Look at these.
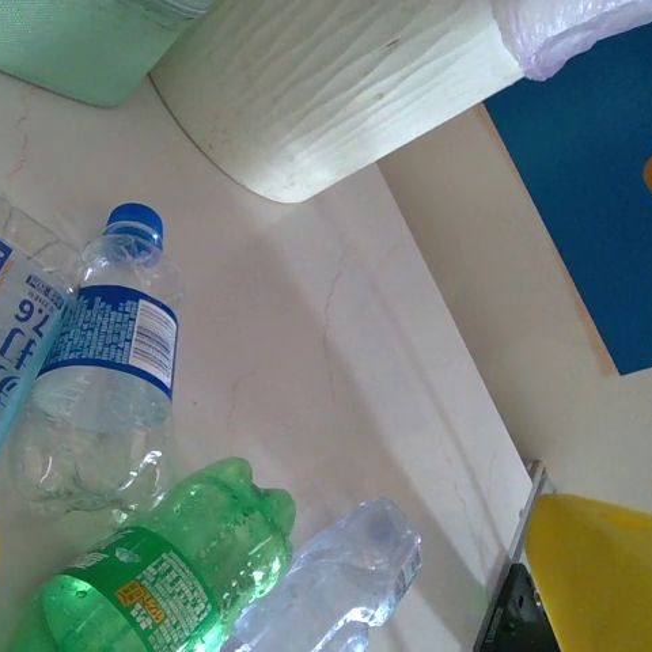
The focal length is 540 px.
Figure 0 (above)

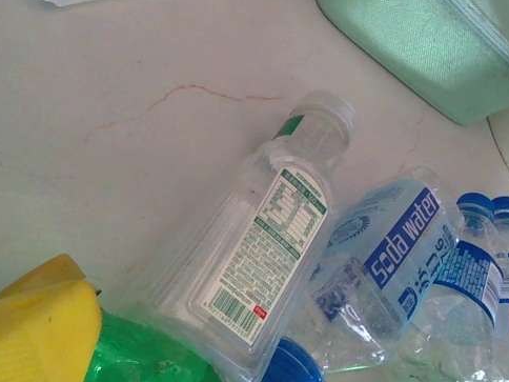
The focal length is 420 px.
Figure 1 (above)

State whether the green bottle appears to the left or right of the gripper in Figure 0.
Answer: left
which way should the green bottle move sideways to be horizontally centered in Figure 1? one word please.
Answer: right
